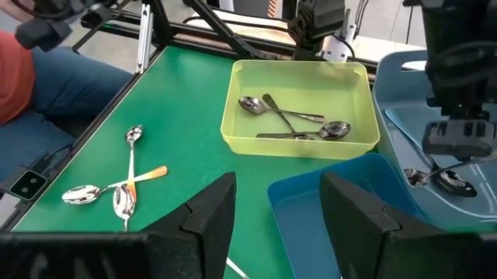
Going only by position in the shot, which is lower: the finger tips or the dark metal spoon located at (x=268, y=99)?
The finger tips.
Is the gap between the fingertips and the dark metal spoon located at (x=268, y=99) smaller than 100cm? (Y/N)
Y.
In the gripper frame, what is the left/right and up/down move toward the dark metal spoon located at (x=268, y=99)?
2.4cm to the right, 4.9cm down.
